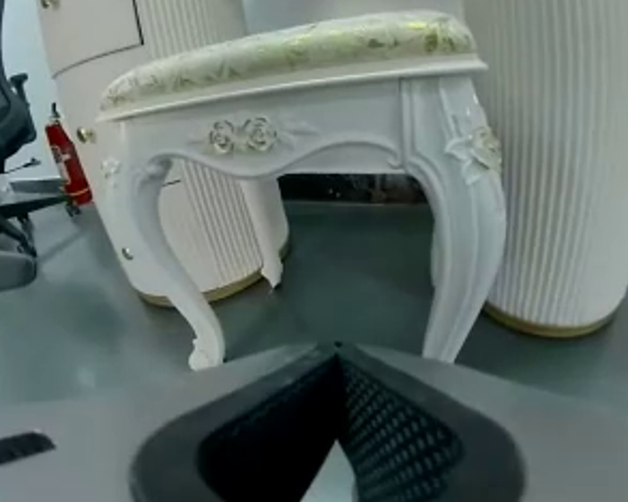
Quick one: the spot at pixel 575,267 nearer the lens than the spot at pixel 455,252?
Answer:
no
Can you tell if the spot at pixel 223,282 is closer to the camera than the spot at pixel 588,316?
Answer:
no
How far is the spot at pixel 148,307 from me, looking through this camera?
Answer:
25.4 inches
How far from the camera would you say the spot at pixel 234,400 is?
Answer:
3.2 inches
